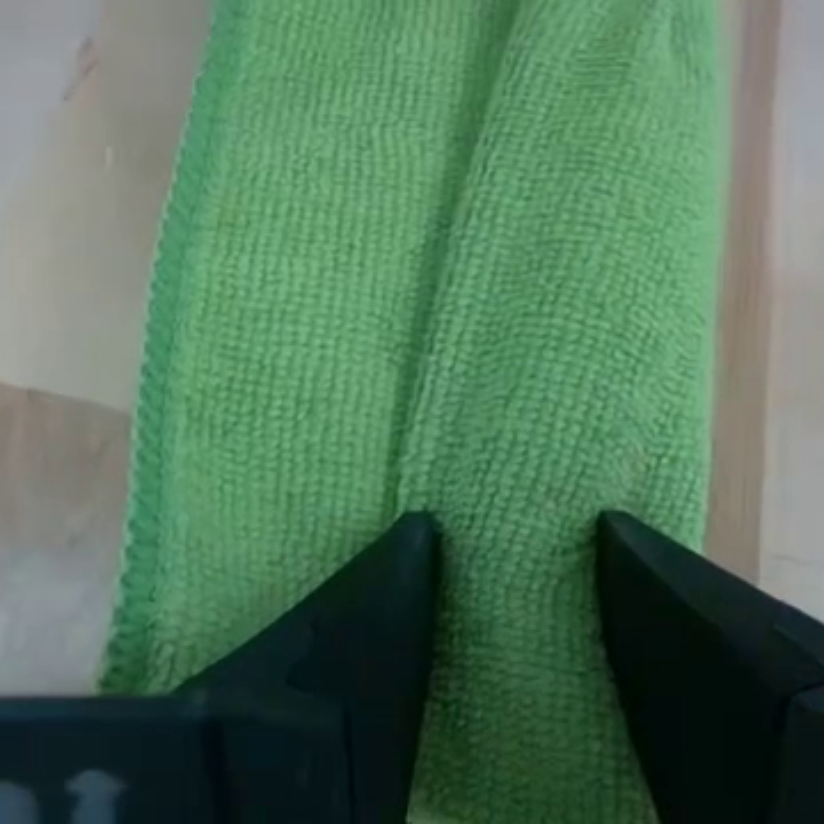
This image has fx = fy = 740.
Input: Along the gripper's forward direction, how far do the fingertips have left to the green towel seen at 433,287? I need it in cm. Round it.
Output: I'd say 2 cm.
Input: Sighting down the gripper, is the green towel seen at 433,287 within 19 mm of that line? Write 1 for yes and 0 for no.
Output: 0
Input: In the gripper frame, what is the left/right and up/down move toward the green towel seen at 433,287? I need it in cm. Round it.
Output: Move 1 cm left and 4 cm up.
